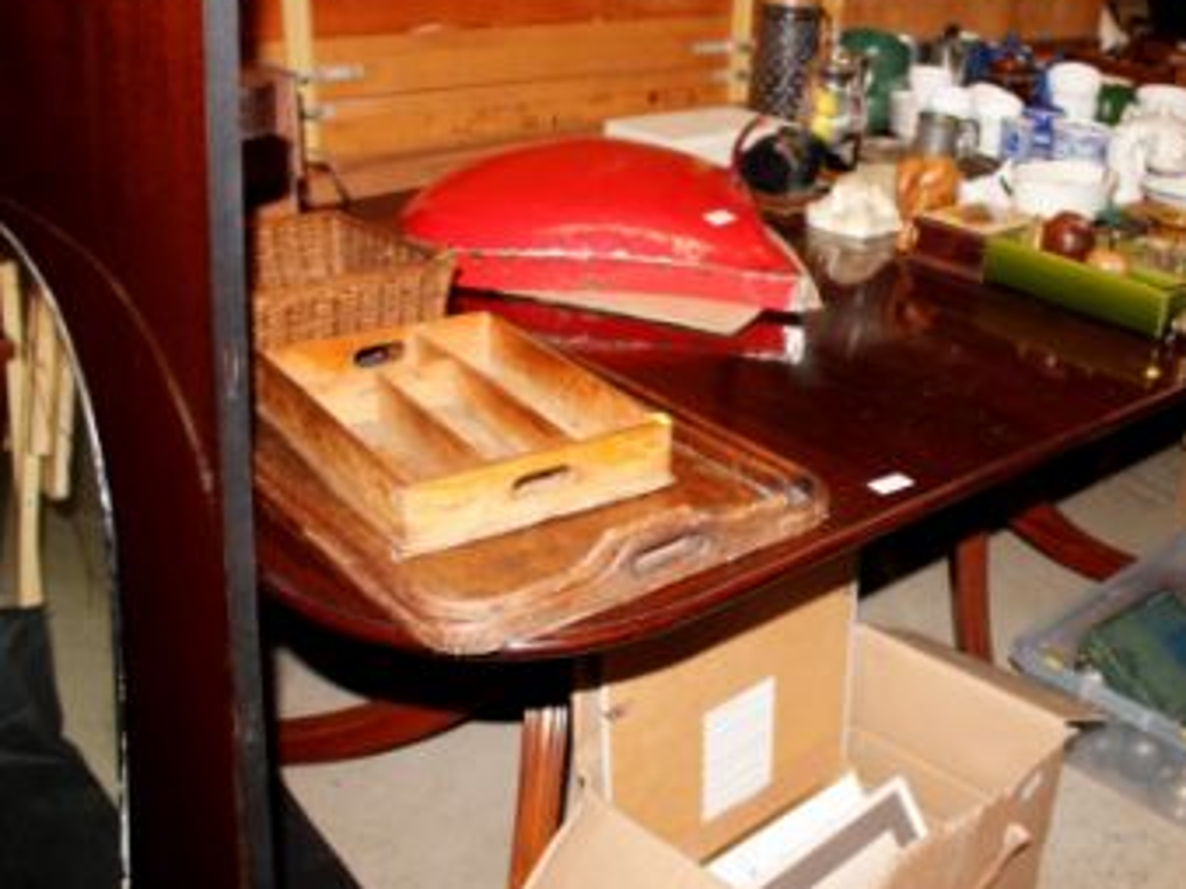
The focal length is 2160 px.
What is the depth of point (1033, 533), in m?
3.773
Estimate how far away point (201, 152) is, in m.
1.735
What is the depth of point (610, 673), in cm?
243.0
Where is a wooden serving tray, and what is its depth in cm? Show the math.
Pixel: (551, 554)
Opposite edges: (285, 526), (823, 512)
Span in pixels = sqrt((823 - 285)**2 + (526 - 512)**2) = 538 px
Real span ~ 49.7 cm
Depth = focal length * real span / span in pixels = 2160 * 49.7 / 538 = 199.5 cm
